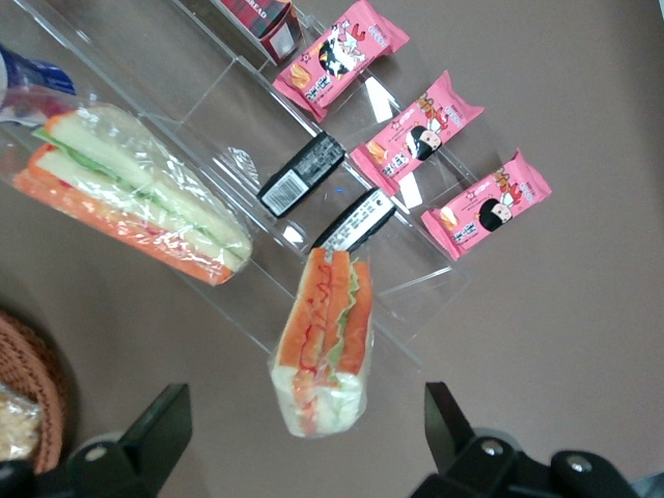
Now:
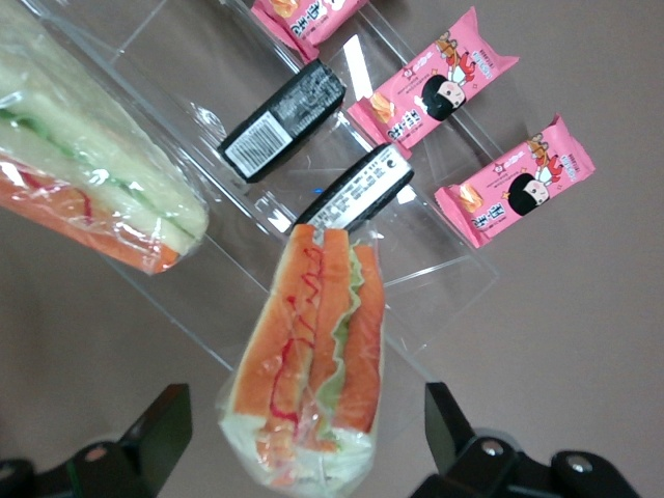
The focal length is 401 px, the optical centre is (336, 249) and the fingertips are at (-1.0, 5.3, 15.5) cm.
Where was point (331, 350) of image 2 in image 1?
[335, 331]
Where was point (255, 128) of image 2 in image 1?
[282, 181]
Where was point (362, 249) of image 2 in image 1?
[359, 265]
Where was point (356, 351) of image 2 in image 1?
[351, 331]
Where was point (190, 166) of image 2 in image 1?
[237, 209]
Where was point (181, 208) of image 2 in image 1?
[235, 241]
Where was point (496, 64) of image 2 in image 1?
[465, 115]
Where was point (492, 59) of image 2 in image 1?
[461, 111]
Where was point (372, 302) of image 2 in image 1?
[364, 301]
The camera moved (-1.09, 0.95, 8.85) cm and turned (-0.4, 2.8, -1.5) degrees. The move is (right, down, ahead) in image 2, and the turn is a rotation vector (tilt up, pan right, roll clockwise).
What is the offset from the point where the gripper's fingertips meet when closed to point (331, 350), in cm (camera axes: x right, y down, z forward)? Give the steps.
Match in image 1: (335, 331)
Lens distortion: small
With the camera's turn undone = (335, 331) rotated by (0.4, -2.8, 1.5) degrees = (313, 328)
Disparity in y = 328 − 350 = -22 px
Pixels from centre = 328 − 249 = 79 px
Depth = (focal length × move down − pixels from centre × move ahead) / disparity = (401 × 0.95 − 79 × 8.85) / (-22) = (380.95 − 699.15) / (-22) = -318.2 / (-22) = 14.5 cm
Right of the camera = (x − centre x) × depth / focal length = (331 − 336) × 14.5 / 401 = -0.2 cm
Down from the camera = (y − centre y) × depth / focal length = (350 − 249) × 14.5 / 401 = 3.7 cm
From the fingertips = (right, down, depth) − fingertips = (-0.2, 3.7, 14.5) − (-1.0, 5.3, 15.5) = (0.8, -1.6, -1.0) cm
Between the fingers? maybe
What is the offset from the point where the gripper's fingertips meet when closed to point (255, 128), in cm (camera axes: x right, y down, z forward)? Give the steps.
Match in image 1: (282, 181)
Lens distortion: small
With the camera's turn undone = (282, 181) rotated by (0.4, -2.8, 1.5) degrees = (264, 176)
Disparity in y = 176 − 128 = 48 px
Pixels from centre = 176 − 249 = -73 px
Depth = (focal length × move down − pixels from centre × move ahead) / disparity = (401 × 0.95 − (-73) × 8.85) / 48 = (380.95 − (-646.05)) / 48 = 1027 / 48 = 21.4 cm
Right of the camera = (x − centre x) × depth / focal length = (255 − 336) × 21.4 / 401 = -4.3 cm
Down from the camera = (y − centre y) × depth / focal length = (128 − 249) × 21.4 / 401 = -6.5 cm
From the fingertips = (right, down, depth) − fingertips = (-4.3, -6.5, 21.4) − (-1.0, 5.3, 15.5) = (-3.3, -11.8, 5.9) cm
Between the fingers? no
